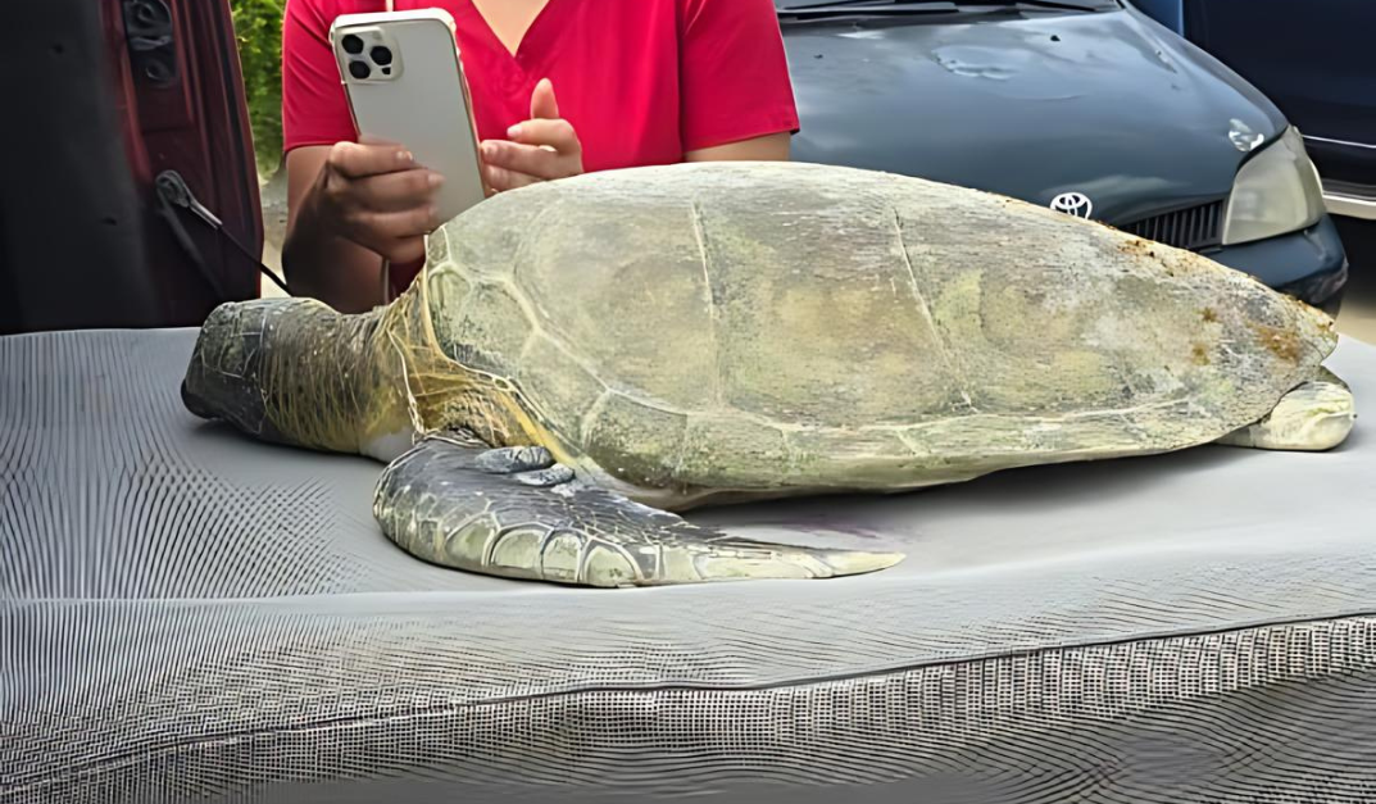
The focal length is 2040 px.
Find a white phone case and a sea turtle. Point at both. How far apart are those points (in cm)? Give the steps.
White phone case: at (413, 94), depth ≈ 148.3 cm
Sea turtle: at (752, 360), depth ≈ 132.4 cm
Offset in the image plane ≈ 31.1 cm
Depth offset = 148.3 - 132.4 = 15.9 cm
Straight-line distance = √(offset in the image plane² + depth offset²) = √(31.1² + 15.9²) = 34.9 cm
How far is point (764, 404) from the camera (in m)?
1.308
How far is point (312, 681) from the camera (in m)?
1.051
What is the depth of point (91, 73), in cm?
174.7
